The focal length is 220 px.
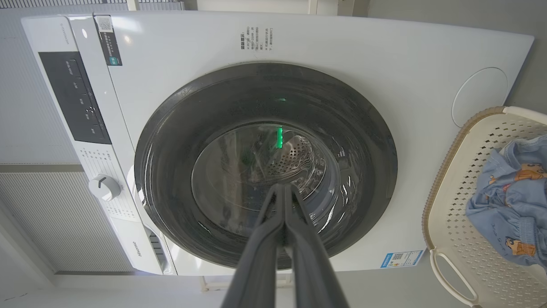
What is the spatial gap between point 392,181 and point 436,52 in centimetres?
21.5

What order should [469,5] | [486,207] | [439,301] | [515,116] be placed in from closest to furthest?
[515,116] < [486,207] < [469,5] < [439,301]

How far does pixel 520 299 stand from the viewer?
0.971ft

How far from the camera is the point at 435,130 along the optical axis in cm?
38.8

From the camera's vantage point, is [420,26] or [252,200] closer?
[420,26]

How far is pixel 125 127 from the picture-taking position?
367 mm

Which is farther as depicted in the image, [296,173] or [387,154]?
[296,173]

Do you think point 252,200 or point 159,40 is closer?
point 159,40

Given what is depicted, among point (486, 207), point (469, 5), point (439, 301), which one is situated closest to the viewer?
point (486, 207)

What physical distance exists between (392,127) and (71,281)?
2.512 meters

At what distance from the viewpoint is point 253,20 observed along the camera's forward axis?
0.960 ft

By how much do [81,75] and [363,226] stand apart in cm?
56.1

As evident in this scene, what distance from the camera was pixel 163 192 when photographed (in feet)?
1.275

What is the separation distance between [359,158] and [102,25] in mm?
423

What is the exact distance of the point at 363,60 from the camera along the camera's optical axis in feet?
1.060

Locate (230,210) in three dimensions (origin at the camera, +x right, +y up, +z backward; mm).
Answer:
(-94, -125, -490)

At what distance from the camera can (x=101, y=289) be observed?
1.635 metres

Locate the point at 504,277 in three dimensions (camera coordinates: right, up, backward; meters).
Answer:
(0.374, -0.199, -0.332)

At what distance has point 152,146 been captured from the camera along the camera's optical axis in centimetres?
34.1

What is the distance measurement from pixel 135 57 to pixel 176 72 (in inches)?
2.34

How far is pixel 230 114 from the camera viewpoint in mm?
331

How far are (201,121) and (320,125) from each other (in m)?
0.180

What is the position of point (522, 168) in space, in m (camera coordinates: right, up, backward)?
(0.359, -0.020, -0.299)
